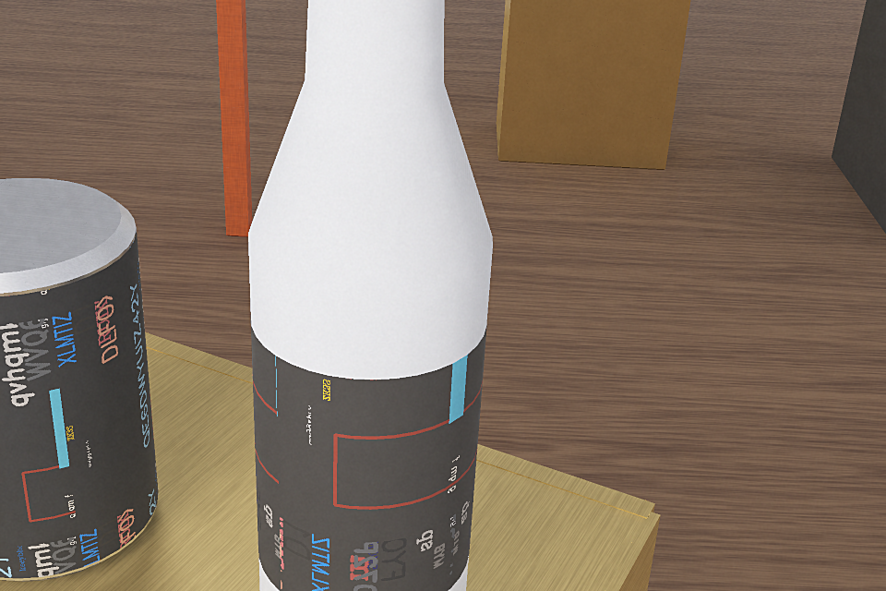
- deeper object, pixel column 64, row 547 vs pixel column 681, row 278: pixel column 681, row 278
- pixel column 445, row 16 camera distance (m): 4.1
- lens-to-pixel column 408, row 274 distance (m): 0.3
